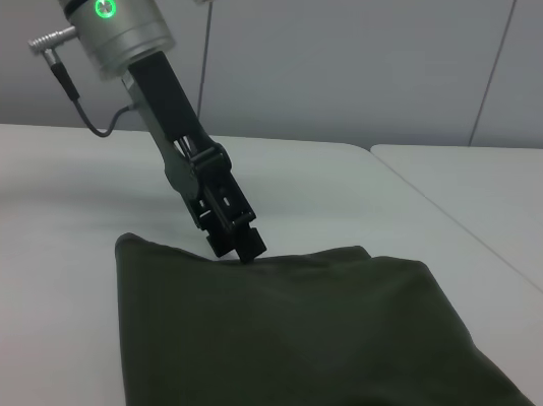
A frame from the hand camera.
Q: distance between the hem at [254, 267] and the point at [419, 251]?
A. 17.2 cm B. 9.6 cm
A.
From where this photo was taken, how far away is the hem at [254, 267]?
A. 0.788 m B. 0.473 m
B.
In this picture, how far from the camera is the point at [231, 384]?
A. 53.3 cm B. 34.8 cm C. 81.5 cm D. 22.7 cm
B.
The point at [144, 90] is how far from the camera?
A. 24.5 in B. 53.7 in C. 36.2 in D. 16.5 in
D.
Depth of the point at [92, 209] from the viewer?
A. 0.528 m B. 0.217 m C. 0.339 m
A.
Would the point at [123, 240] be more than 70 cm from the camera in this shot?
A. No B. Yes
A.
